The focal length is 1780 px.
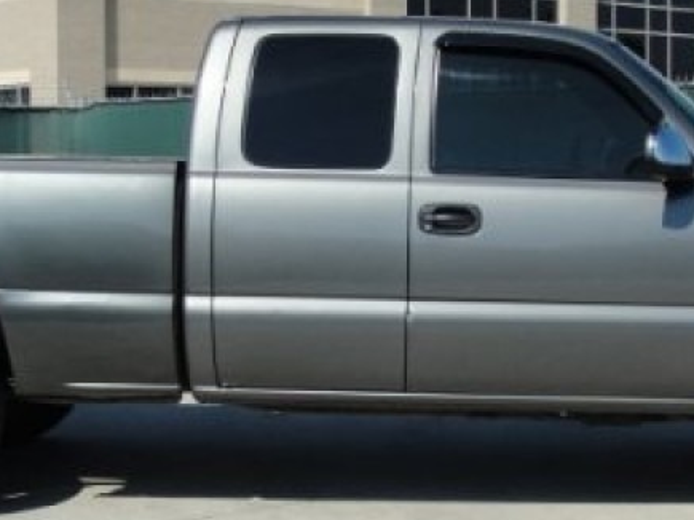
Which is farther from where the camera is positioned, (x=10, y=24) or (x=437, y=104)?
(x=10, y=24)

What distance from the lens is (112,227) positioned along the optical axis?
7256 millimetres

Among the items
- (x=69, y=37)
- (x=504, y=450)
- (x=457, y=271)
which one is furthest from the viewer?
(x=69, y=37)

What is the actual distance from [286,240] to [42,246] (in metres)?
1.01

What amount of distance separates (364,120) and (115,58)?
30357mm

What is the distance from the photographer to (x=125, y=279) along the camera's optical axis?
7255 millimetres

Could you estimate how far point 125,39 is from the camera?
122ft

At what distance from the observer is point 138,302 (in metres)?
7.24

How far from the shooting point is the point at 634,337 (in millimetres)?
7149

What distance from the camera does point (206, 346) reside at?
23.7 ft

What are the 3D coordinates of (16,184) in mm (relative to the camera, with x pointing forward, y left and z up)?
(7301, 1355, 310)

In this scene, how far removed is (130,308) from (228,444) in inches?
84.8

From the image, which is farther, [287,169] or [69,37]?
[69,37]

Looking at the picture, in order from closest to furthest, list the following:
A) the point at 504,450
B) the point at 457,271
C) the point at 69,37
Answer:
the point at 457,271 → the point at 504,450 → the point at 69,37

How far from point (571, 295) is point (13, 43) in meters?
31.9

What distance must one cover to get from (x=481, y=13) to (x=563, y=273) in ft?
117

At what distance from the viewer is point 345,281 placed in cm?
716

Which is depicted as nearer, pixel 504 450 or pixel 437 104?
pixel 437 104

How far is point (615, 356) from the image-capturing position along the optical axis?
282 inches

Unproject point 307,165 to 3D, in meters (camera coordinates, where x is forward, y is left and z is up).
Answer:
(7.27, 0.16, 0.39)

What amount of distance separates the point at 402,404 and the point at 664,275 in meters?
1.18

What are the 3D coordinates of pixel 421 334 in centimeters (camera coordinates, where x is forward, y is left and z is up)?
(714, -30, -30)

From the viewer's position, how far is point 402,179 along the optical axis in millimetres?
7196
